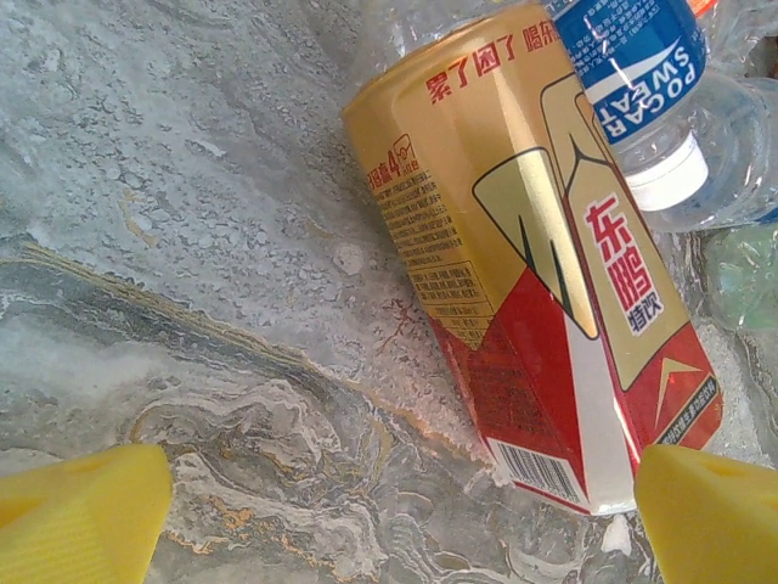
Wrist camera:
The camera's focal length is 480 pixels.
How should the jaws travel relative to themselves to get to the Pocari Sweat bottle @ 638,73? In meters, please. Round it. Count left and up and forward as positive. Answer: (-0.07, 0.07, 0.10)
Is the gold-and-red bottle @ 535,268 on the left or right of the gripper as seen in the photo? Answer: right
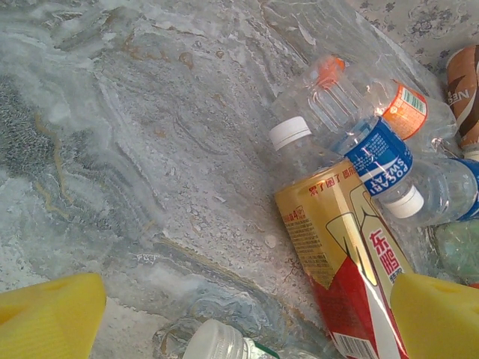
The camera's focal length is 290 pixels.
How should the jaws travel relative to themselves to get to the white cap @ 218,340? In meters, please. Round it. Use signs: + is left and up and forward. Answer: (0.02, -0.08, 0.04)
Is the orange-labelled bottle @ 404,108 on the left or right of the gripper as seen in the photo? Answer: right
